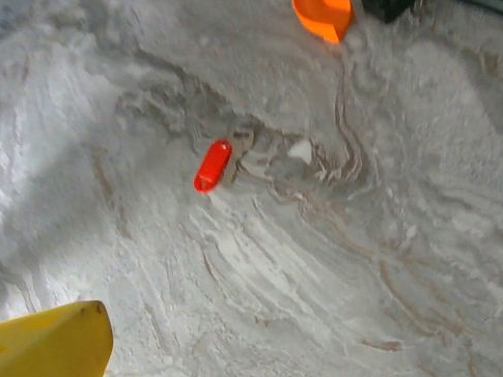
<question>What is the distance that the fingertips are from the red key? Answer in a sentence.</question>
<answer>It measures 0.255 m.</answer>
